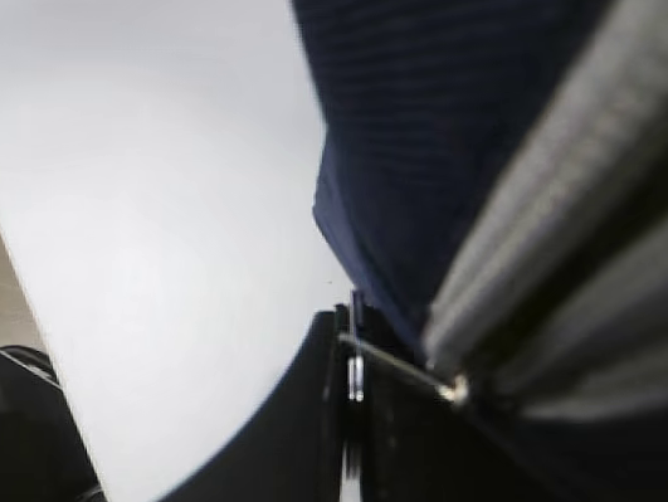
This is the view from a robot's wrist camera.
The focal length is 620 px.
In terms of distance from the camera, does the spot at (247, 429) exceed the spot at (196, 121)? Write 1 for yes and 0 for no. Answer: 0
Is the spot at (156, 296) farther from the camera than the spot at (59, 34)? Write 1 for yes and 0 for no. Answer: 0
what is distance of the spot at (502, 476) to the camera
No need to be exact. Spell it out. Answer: Sixty-eight millimetres
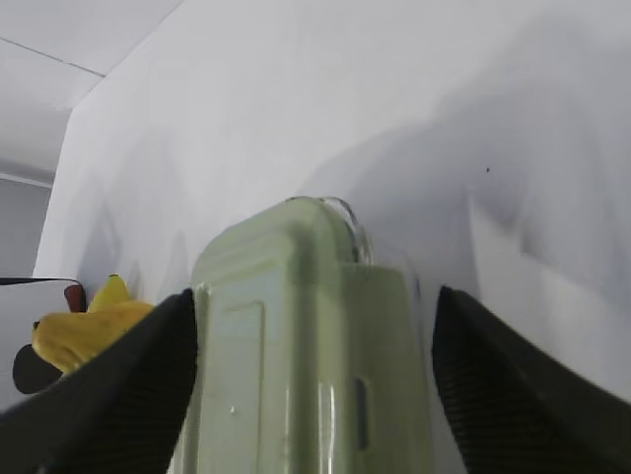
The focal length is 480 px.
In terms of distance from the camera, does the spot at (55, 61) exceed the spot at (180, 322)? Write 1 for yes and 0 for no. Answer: 1
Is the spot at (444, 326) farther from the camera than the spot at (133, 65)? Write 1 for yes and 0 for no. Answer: 0
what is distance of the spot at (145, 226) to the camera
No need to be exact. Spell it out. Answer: Four hundred forty-four millimetres
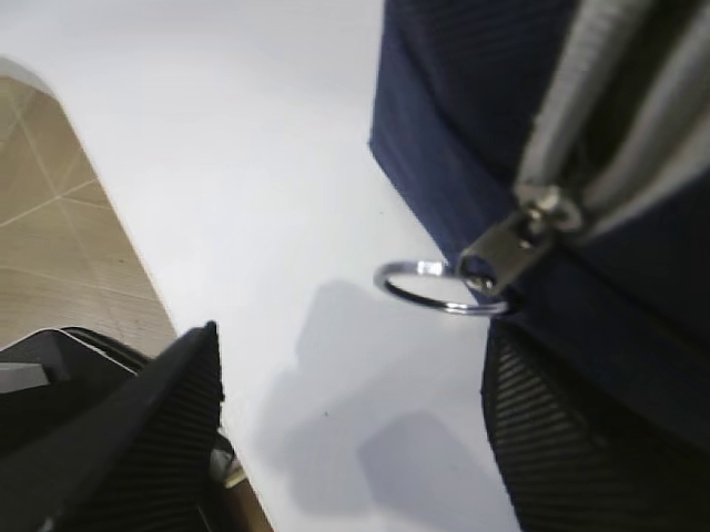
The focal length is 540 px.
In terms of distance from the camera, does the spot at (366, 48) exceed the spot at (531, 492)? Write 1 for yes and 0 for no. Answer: 1
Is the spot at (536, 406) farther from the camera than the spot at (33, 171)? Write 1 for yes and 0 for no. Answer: 0
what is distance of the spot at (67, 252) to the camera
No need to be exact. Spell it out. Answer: Nine hundred eighty-three millimetres
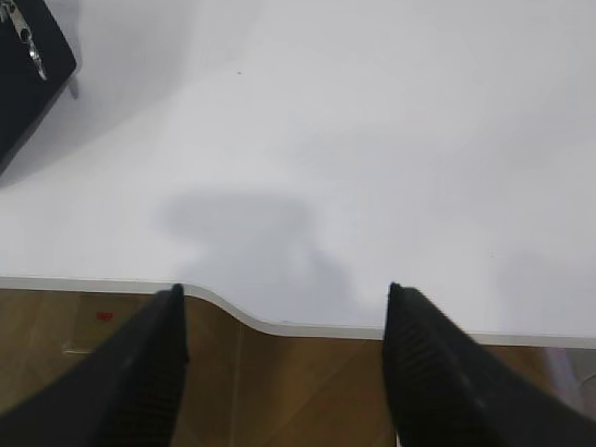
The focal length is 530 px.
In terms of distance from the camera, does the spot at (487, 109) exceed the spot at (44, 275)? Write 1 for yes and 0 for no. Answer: 1
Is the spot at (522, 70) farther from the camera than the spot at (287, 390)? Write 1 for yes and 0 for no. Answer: 0
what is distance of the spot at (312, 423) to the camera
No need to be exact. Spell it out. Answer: One thousand one hundred fifty-six millimetres
